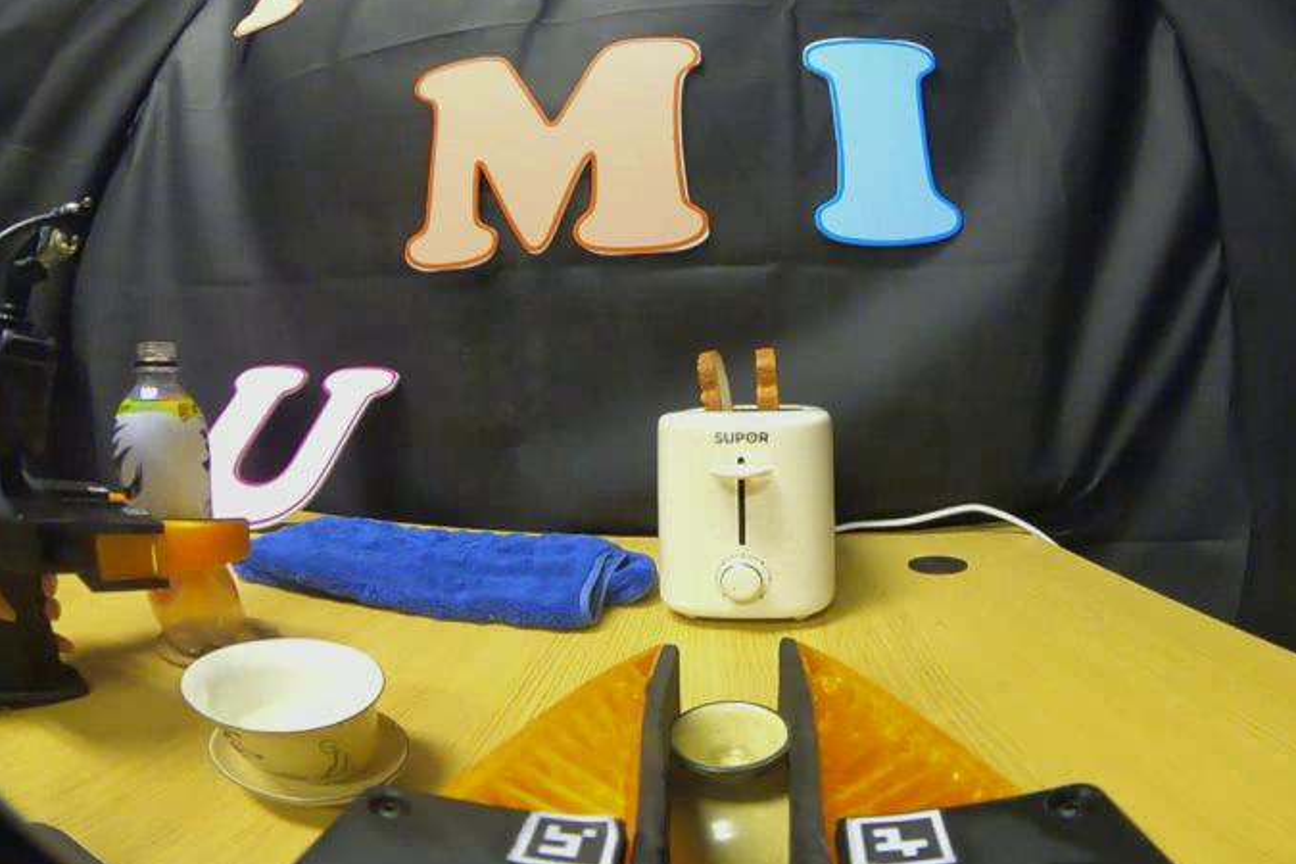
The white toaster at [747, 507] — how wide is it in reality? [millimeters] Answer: 130 millimeters
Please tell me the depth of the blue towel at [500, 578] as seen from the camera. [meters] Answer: 0.456 meters
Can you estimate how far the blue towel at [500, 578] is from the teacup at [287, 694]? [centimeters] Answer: 26.1 centimeters
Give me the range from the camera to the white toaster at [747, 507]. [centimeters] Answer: 43.0 centimeters
